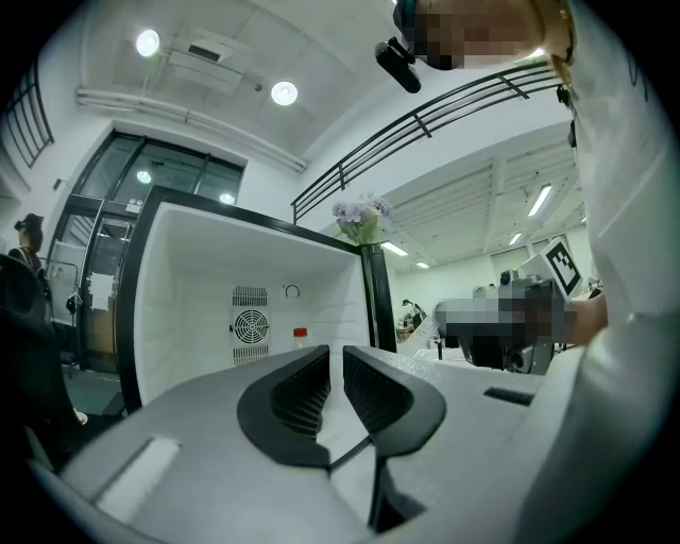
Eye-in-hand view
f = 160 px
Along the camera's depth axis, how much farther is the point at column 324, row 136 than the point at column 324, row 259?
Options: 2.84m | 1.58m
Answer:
2.84m
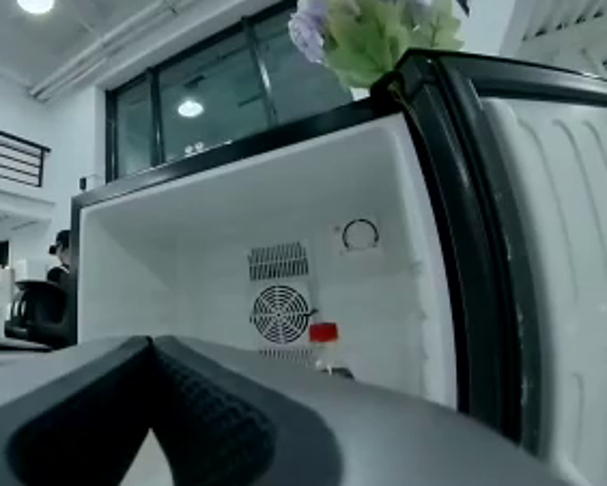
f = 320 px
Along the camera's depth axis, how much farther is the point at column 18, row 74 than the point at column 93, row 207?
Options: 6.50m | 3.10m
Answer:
3.10m
